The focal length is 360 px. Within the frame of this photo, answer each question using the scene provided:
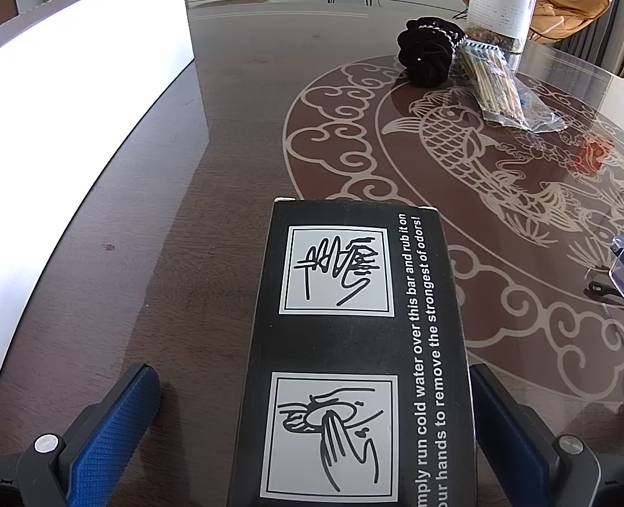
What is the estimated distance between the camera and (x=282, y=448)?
0.07 metres

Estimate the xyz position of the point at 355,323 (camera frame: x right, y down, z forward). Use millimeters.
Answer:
(11, 18, 90)

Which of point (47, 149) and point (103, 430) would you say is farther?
point (47, 149)

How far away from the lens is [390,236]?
108 millimetres

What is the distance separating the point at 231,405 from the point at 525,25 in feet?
1.59

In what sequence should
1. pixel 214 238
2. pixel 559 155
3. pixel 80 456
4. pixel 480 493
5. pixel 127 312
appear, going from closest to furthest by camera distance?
pixel 80 456 < pixel 480 493 < pixel 127 312 < pixel 214 238 < pixel 559 155

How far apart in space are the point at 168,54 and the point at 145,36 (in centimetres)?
3.8

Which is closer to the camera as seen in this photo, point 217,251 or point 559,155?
point 217,251

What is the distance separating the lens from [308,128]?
0.21m

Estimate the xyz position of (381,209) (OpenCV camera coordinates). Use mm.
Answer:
(23, -14, 115)

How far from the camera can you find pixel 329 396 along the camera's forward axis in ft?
0.26

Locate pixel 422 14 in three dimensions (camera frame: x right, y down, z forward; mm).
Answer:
(161, -346, 415)

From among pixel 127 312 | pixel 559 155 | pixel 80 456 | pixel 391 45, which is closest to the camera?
pixel 80 456

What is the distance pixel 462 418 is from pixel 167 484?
0.09 meters

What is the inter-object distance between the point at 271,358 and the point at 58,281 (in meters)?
0.12

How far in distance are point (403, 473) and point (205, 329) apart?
8.7 centimetres

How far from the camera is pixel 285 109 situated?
0.22 metres

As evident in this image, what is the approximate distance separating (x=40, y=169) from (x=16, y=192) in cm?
2.0

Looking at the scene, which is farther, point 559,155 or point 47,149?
point 559,155

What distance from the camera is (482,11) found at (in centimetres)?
32.4

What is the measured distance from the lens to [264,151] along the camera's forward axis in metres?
0.19

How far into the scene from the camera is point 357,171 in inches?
7.11

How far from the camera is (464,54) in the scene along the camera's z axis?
0.845 feet
